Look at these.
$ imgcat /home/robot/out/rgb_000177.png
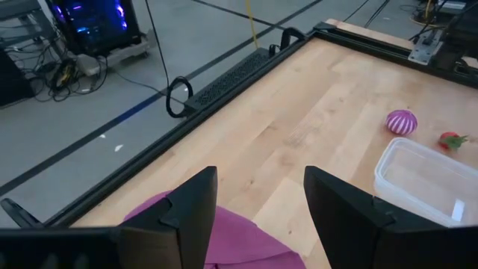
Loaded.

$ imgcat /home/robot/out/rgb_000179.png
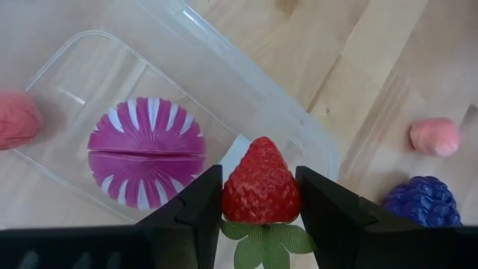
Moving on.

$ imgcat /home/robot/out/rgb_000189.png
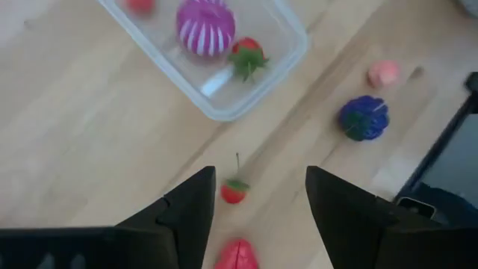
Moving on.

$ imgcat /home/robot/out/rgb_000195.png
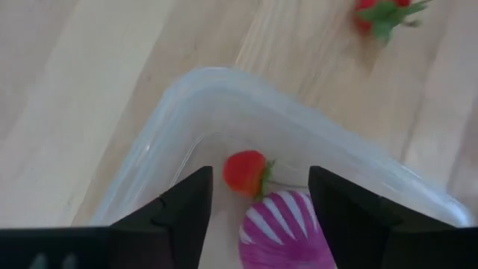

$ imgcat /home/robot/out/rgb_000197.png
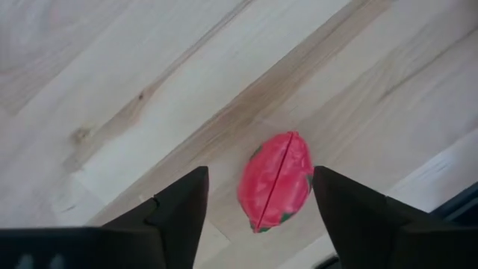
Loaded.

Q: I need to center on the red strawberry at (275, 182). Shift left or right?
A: Right
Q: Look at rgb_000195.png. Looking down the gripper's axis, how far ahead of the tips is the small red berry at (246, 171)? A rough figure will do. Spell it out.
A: Thirty-three millimetres
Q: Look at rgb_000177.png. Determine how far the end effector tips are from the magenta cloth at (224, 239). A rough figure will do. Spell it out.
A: Two hundred forty-eight millimetres
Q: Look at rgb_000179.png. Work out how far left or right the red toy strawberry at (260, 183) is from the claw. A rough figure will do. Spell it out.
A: Left by three millimetres
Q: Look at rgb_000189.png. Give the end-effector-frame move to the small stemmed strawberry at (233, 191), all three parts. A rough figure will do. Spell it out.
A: Left by eighteen millimetres; down by seventy-eight millimetres; forward by one hundred eleven millimetres
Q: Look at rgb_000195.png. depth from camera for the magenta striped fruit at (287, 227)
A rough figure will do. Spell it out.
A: One hundred twenty millimetres
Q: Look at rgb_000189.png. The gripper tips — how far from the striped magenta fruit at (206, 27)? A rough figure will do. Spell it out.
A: One hundred fifty-nine millimetres
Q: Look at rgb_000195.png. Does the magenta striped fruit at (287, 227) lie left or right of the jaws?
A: Right
